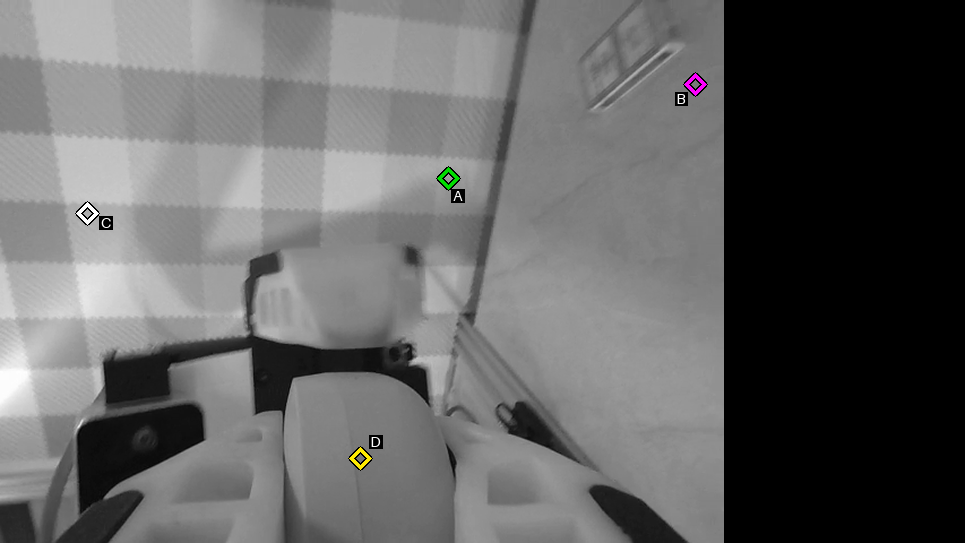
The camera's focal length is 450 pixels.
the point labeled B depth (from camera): 0.347m
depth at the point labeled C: 0.604m
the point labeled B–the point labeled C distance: 0.688m
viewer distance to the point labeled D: 0.068m
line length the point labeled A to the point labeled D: 0.650m
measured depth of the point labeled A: 0.679m
